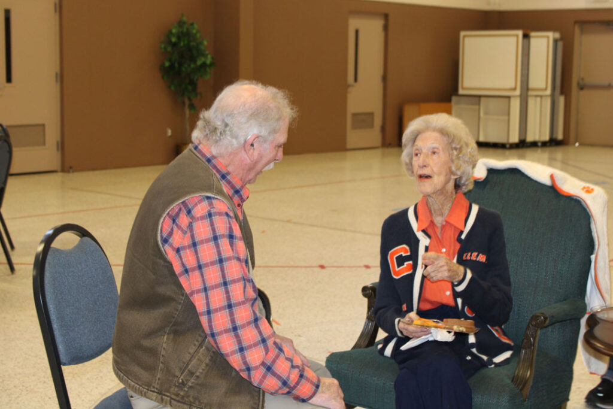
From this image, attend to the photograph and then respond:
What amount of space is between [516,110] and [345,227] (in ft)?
25.2

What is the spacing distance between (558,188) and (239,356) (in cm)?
153

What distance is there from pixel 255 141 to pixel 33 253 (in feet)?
13.4

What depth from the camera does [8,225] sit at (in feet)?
20.7

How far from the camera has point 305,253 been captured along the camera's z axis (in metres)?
5.55

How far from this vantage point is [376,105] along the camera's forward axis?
44.0 feet

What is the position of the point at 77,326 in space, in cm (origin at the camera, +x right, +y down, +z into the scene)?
(-60, 32, 197)

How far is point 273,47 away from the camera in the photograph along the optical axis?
11.6m

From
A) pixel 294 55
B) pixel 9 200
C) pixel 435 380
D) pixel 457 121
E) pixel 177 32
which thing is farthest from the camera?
pixel 294 55

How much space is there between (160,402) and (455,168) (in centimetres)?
128

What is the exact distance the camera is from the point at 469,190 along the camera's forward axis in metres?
2.65

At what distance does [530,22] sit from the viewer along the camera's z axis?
14695 mm

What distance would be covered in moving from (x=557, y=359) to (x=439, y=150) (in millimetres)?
796

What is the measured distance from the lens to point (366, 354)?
8.15 ft

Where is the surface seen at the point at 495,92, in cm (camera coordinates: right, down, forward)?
(335, -198, 1336)

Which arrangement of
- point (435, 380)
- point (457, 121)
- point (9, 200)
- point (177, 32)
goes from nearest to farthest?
point (435, 380) → point (457, 121) → point (9, 200) → point (177, 32)

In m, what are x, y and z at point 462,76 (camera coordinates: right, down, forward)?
(2.83, -2.33, 13.73)

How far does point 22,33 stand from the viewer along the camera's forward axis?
902 centimetres

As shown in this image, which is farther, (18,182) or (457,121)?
(18,182)

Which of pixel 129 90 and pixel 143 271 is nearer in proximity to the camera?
pixel 143 271

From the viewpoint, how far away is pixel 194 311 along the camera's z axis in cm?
171

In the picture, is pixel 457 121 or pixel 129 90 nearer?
pixel 457 121

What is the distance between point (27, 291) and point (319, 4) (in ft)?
28.3
